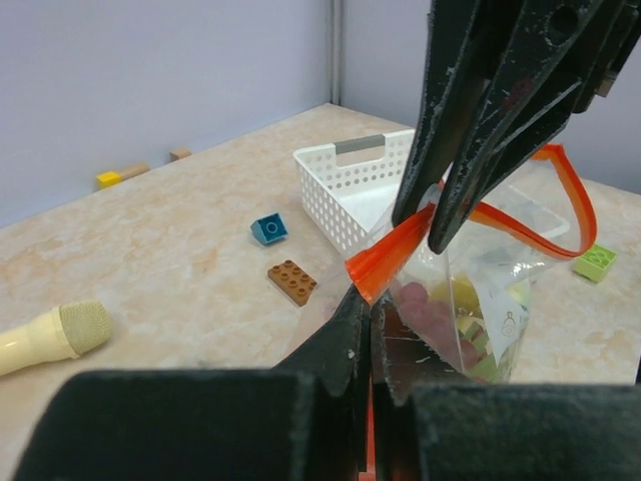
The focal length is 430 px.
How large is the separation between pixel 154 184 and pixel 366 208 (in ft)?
1.064

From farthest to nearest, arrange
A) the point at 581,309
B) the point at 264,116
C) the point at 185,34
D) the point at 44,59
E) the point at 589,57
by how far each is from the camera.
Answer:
the point at 264,116 > the point at 185,34 > the point at 44,59 > the point at 581,309 > the point at 589,57

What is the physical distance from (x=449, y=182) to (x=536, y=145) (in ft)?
0.157

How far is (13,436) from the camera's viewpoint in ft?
1.174

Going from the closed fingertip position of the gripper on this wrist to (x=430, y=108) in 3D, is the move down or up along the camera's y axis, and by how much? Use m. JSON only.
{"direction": "up", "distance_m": 0.062}

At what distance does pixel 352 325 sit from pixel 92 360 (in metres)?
0.387

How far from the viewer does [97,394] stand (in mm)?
35

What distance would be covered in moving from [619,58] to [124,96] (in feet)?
2.253

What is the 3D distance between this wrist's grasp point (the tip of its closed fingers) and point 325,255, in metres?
0.388

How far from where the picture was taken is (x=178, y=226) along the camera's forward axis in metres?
0.589

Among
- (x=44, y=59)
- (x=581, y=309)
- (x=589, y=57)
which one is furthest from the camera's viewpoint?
(x=44, y=59)

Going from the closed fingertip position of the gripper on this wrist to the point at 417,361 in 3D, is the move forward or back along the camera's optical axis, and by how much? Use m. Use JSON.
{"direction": "back", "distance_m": 0.067}

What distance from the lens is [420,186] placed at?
15.0 centimetres

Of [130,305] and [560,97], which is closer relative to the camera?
[560,97]

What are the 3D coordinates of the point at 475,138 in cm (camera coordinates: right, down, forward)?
(4.8, -3.2, 13.0)

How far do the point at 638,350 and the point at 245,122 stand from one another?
75.4 cm

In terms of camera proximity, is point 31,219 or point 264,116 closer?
point 31,219

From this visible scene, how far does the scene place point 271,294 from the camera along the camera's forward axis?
1.579 feet

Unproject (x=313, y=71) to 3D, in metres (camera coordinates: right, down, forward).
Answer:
(-0.012, -0.375, 0.968)

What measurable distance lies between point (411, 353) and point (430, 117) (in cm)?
8.3

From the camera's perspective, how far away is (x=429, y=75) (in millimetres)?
133

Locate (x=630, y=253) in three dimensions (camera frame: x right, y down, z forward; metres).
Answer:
(0.414, 0.017, 0.533)

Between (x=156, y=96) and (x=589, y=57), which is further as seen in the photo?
(x=156, y=96)

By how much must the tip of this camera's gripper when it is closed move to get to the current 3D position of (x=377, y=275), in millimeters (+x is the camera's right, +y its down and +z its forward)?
(0, -9, -22)

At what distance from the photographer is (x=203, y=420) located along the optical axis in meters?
0.033

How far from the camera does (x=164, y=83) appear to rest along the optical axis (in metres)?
0.722

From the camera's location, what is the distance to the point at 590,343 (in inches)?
16.20
